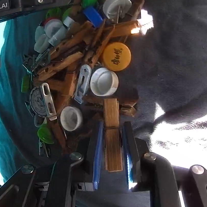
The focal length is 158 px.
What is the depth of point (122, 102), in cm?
14.8
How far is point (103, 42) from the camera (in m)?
0.14
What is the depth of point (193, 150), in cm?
11.4
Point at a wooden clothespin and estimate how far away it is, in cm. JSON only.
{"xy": [112, 135], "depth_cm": 11.7}
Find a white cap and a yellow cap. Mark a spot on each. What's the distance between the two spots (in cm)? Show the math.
White cap: pixel (104, 81), depth ≈ 15.3 cm
Yellow cap: pixel (117, 56), depth ≈ 14.4 cm
Offset across the image ≈ 2.6 cm
Depth offset = 15.3 - 14.4 = 0.9 cm
Straight-line distance = √(offset across the image² + depth offset²) = √(2.6² + 0.9²) = 2.8 cm
